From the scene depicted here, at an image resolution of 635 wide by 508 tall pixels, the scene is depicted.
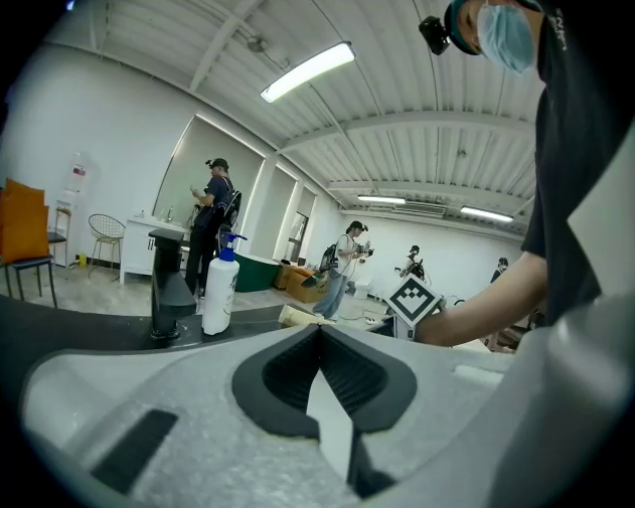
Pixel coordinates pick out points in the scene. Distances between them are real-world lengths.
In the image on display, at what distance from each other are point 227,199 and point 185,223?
3.564 ft

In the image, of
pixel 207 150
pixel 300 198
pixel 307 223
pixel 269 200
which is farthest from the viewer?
pixel 307 223

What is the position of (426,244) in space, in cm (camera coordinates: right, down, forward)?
(299.8, -23.7, 366.8)

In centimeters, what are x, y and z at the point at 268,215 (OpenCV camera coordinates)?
(-110.8, -85.7, 326.8)

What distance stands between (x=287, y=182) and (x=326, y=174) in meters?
1.085

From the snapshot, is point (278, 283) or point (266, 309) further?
point (278, 283)

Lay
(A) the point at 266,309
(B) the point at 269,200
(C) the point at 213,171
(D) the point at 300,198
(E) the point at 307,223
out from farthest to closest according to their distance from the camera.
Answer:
(E) the point at 307,223
(D) the point at 300,198
(B) the point at 269,200
(C) the point at 213,171
(A) the point at 266,309

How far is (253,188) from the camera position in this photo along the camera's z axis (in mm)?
2844

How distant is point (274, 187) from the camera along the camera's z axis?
10.541ft

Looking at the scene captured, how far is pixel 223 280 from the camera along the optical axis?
0.840 feet

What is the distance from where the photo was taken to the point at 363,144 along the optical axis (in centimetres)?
228.8

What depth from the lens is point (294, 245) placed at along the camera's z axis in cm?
446.9

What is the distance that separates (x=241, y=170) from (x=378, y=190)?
3146mm

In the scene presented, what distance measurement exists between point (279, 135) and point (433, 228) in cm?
446.0

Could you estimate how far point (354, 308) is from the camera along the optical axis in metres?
3.138

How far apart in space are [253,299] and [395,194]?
4101 millimetres

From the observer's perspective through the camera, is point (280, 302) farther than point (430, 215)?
No

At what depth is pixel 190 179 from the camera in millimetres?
1861

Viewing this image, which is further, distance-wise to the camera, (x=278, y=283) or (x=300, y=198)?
(x=300, y=198)

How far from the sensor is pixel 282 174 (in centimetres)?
330.1

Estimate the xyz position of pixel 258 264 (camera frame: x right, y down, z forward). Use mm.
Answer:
(-1003, 173, 2476)

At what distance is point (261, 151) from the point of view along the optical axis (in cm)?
264.9

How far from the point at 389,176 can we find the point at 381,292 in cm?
312.1
